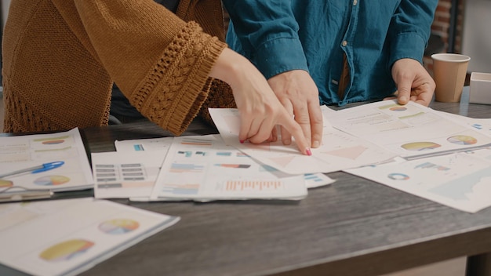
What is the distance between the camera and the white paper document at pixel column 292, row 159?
141.2 cm.
